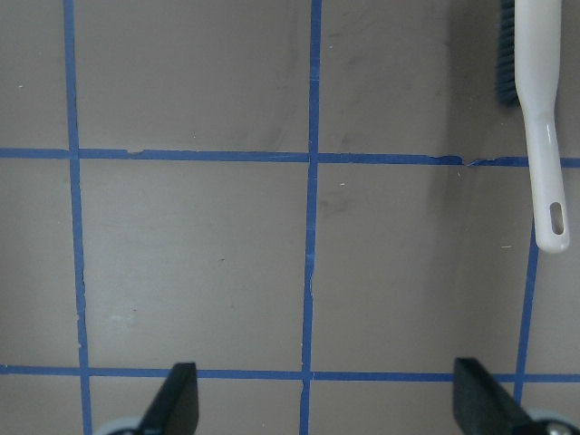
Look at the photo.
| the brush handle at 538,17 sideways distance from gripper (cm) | 20.1 right |
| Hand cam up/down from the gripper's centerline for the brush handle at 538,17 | up |
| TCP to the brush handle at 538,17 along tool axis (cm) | 21.9 |
